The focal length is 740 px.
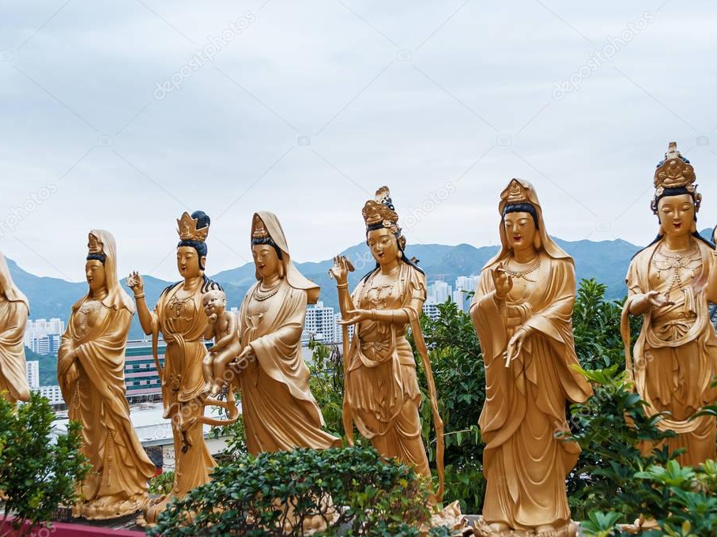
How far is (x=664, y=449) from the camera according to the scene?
11.3ft

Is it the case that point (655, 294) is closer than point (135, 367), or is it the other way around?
point (655, 294)

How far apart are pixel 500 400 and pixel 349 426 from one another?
1.56 metres

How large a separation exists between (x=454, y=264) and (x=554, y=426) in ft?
23.4

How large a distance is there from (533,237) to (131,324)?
439cm

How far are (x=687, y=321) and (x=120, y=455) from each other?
546cm

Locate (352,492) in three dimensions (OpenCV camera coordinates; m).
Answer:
(-0.03, 1.20, 3.93)

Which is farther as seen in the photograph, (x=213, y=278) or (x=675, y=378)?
(x=213, y=278)

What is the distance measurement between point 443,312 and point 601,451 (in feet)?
19.9

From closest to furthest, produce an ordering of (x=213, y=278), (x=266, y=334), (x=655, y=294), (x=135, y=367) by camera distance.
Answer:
(x=655, y=294)
(x=266, y=334)
(x=213, y=278)
(x=135, y=367)

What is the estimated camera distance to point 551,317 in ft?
17.7

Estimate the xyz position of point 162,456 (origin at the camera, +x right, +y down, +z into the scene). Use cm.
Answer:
(-282, 271, 1060)

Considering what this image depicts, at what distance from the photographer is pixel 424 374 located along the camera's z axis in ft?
30.7

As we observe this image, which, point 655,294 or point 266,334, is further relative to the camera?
point 266,334

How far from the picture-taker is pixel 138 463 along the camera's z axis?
751 cm

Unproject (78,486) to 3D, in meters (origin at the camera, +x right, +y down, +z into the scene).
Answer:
(-2.44, 1.90, 6.44)

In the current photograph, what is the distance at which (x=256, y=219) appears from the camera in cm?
644

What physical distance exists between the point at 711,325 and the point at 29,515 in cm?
535

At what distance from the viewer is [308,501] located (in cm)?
407

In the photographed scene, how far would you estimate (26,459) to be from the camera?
562cm

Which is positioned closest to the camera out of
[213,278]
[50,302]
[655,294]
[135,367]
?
[655,294]

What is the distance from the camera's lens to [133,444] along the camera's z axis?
24.6 ft

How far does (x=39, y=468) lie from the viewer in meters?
5.66
